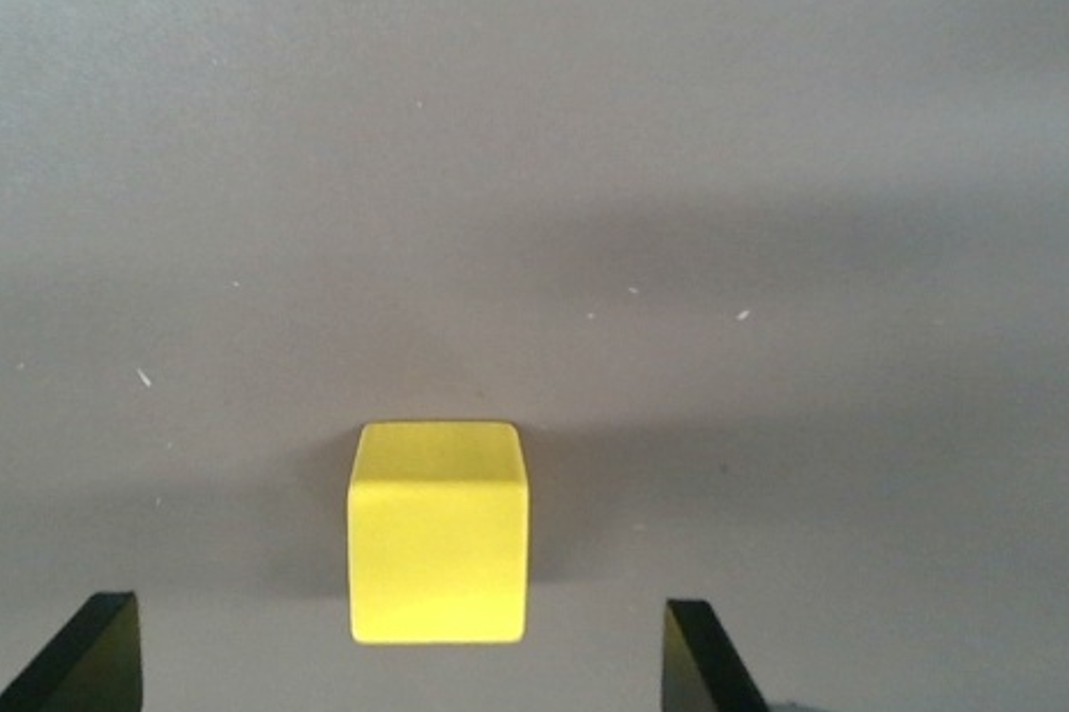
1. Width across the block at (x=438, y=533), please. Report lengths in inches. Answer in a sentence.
The true width of the block at (x=438, y=533) is 2.0 in.
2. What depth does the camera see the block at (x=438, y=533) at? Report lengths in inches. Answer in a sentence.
The block at (x=438, y=533) is at a depth of 9.8 in.
